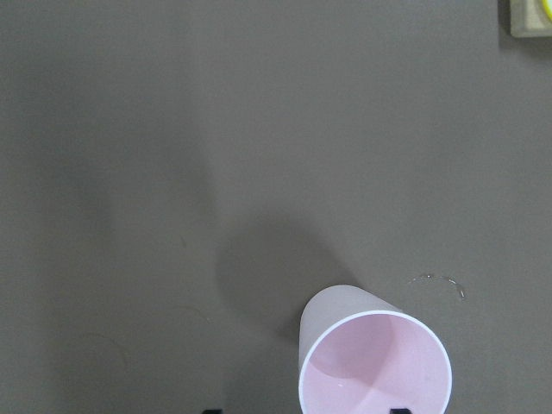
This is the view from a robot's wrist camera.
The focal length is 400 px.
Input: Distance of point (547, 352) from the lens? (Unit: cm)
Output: ~29.1 cm.
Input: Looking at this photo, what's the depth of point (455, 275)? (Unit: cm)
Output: ~28.2 cm.
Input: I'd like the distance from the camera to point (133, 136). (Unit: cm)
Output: ~26.2 cm.
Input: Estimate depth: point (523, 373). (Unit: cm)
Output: ~29.2 cm.
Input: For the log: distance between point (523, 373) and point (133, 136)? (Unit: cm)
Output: ~32.2 cm.
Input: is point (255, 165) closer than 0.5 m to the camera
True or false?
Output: True.
